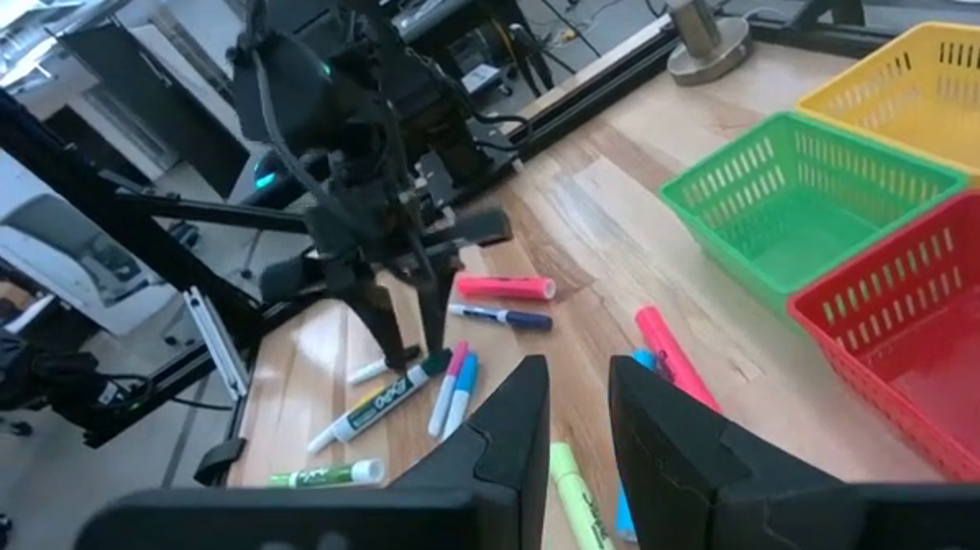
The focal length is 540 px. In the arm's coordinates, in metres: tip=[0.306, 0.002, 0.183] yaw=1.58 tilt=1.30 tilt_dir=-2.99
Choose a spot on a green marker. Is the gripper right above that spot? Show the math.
Green marker: pixel (366, 473)
Spot straight below the gripper: below the picture
Error right in the picture ≈ -0.243 m
Error up in the picture ≈ 0.153 m
Picture right, in the arm's axes = (cos(yaw), sin(yaw)) = (cos(1.58), sin(1.58)) = (-0.009, 1.000)
Picture up, in the arm's axes = (-sin(yaw), cos(yaw)) = (-1.000, -0.009)
Move = error right × picture right + error up × picture up = -0.243 × (-0.009, 1.000) + 0.153 × (-1.000, -0.009) = (-0.151, -0.244) m
Target = tip + move = (0.306, 0.002) + (-0.151, -0.244) = (0.155, -0.242) m
Distance to move = √((-0.151)² + (-0.244)²) = 0.287 m
Lined up (within 0.02 m)? 0.287 ≥ 0.02, so no
